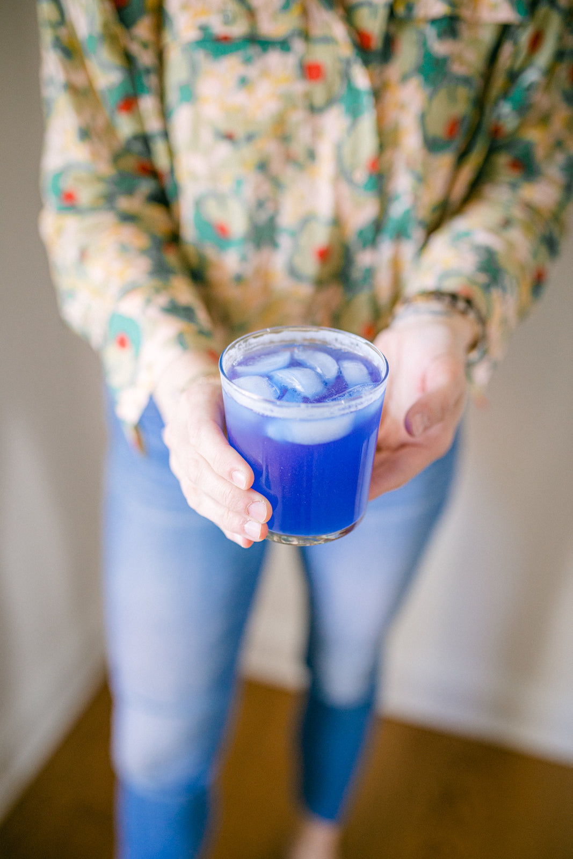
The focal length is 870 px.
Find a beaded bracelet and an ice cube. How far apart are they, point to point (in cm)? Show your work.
Beaded bracelet: at (456, 307), depth ≈ 53.3 cm
Ice cube: at (309, 429), depth ≈ 41.7 cm
Difference in the image plane ≈ 12.0 cm
Depth difference = 53.3 − 41.7 = 11.6 cm
Straight-line distance = √(difference in the image plane² + depth difference²) = √(12.0² + 11.6²) = 16.7 cm
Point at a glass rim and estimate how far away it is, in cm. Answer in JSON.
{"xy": [305, 407], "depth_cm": 40.7}
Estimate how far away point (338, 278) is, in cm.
59.8
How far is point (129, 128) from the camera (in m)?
0.54
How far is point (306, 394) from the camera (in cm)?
42.3
